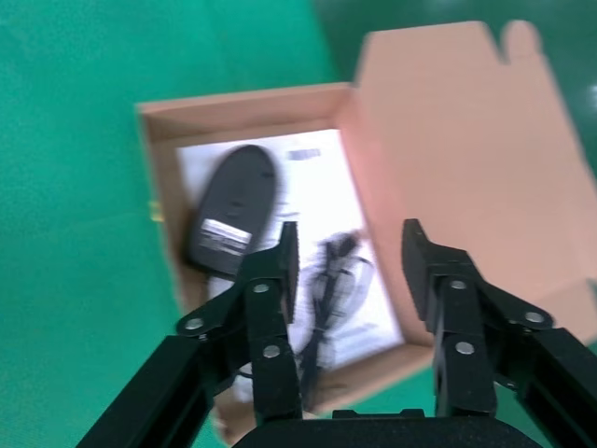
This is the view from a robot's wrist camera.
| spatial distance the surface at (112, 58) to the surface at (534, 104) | 389 millimeters |
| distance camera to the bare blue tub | not in the image |
